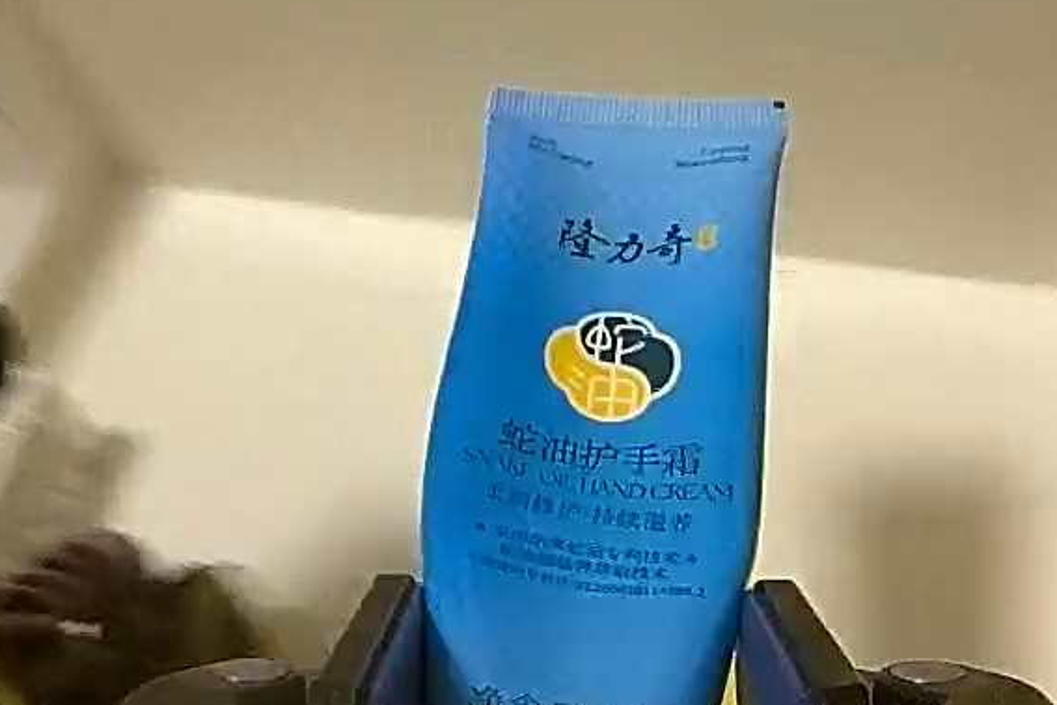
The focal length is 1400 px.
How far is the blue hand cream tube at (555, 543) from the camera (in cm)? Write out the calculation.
Physical span: about 3.4 cm
Edge pixels: (421, 534), (752, 557)
Span in the image = sqrt((752 - 421)^2 + (557 - 534)^2) = 332 px
Distance = focal length * physical span / span in the image = 1400 * 3.4 / 332 = 14.3 cm
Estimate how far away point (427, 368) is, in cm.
36.2
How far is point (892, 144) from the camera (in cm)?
31.6
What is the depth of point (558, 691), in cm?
13.2
